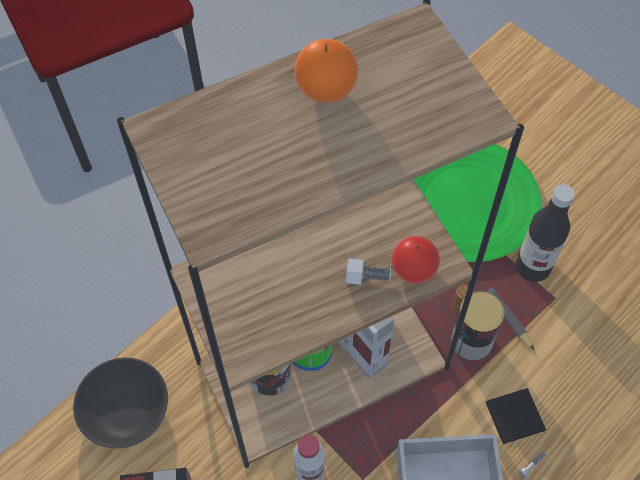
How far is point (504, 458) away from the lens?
1.402 m

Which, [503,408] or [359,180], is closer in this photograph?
[359,180]

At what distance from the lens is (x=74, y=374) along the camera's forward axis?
242.2cm

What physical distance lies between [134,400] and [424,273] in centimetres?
55.7

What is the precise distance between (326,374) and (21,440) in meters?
0.478

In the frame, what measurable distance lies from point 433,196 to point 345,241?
1.481ft

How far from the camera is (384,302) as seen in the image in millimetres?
1168

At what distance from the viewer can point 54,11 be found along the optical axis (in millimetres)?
2425

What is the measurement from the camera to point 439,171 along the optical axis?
64.90 inches

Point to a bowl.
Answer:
[120,403]

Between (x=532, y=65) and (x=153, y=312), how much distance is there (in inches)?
49.02

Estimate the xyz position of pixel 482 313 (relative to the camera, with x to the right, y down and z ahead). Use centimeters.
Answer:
(24.2, 11.0, 138.5)

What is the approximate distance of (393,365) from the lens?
146.4 cm

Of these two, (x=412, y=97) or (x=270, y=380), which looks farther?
(x=270, y=380)

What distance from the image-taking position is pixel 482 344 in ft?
4.658

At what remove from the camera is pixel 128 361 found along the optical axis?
4.716 ft

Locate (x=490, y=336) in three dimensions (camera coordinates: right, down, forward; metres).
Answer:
(0.257, 0.145, 1.399)

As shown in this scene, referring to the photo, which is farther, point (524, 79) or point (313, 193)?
point (524, 79)
